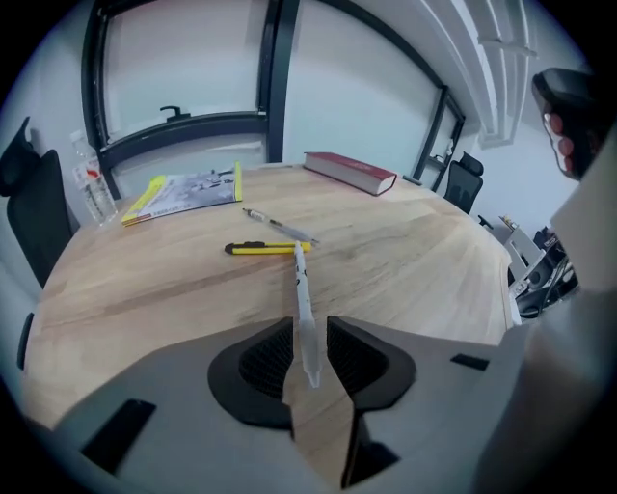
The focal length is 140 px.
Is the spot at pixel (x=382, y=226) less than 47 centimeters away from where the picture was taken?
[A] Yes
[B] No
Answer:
A
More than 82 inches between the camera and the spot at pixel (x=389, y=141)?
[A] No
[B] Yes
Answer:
A
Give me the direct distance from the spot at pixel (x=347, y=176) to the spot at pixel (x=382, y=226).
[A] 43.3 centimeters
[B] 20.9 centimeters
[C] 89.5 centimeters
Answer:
B
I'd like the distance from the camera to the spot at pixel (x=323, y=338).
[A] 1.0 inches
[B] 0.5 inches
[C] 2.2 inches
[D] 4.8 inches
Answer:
D
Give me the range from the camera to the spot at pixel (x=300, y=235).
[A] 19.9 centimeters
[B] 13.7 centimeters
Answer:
A
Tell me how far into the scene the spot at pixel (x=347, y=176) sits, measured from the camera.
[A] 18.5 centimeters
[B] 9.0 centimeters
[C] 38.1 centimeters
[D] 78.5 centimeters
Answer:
C
